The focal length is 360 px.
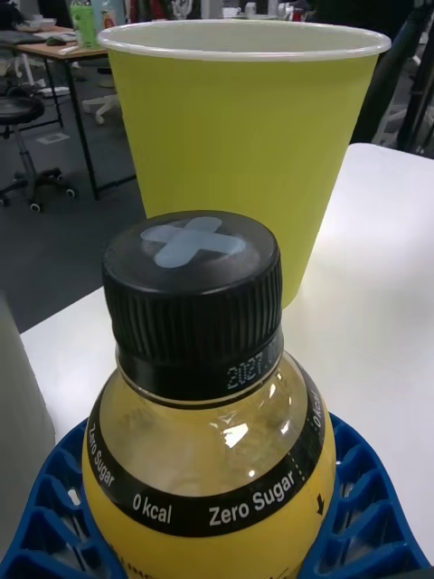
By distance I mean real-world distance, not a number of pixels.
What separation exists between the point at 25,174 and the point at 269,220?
85.40 inches

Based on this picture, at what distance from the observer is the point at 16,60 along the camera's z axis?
140.62 inches

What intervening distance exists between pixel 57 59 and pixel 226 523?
76.75 inches

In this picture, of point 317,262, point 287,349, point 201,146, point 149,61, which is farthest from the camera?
point 317,262

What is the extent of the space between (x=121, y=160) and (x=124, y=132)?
562 millimetres

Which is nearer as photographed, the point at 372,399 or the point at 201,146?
the point at 201,146

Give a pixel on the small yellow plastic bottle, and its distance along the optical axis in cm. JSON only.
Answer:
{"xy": [208, 470], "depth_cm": 8.1}

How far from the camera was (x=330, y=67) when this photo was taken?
0.644 ft

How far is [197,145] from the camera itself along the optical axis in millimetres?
227

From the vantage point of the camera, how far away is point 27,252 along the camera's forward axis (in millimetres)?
1640

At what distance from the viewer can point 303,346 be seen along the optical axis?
0.331 meters

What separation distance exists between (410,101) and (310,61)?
53.16 inches

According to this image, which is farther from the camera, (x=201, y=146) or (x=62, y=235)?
(x=62, y=235)

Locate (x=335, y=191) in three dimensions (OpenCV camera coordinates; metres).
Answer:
(0.194, -0.162, 0.574)

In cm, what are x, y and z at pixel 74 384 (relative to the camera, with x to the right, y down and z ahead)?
(-12.0, 7.8, 29.9)

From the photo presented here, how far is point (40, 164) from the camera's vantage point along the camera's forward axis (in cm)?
237.1

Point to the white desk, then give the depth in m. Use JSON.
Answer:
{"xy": [381, 272], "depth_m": 0.416}

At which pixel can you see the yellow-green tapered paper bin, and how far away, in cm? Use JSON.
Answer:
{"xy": [239, 137], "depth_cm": 21.9}

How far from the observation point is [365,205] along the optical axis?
0.538 metres

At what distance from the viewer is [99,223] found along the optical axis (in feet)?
5.968
